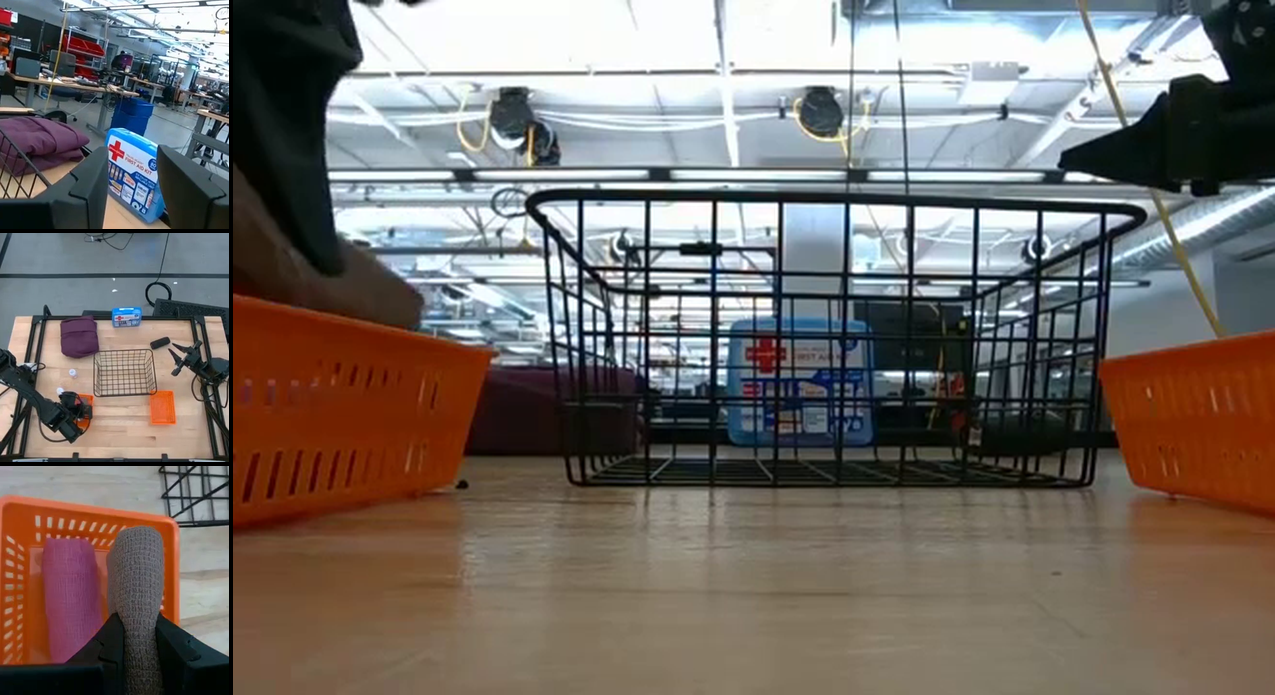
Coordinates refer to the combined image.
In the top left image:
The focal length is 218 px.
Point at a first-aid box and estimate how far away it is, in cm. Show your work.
Location: (129, 173)
Edge pixels: (129, 131), (139, 216)
Size in the image = sqrt((139 - 129)^2 + (216 - 131)^2) = 86 px
Actual size: about 16.0 cm
Depth = focal length * actual size / size in the image = 218 * 16.0 / 86 = 40.6 cm
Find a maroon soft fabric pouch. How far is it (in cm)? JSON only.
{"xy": [32, 146], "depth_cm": 44.5}
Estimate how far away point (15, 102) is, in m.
3.516
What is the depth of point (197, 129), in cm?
262.2
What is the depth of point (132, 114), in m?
3.301
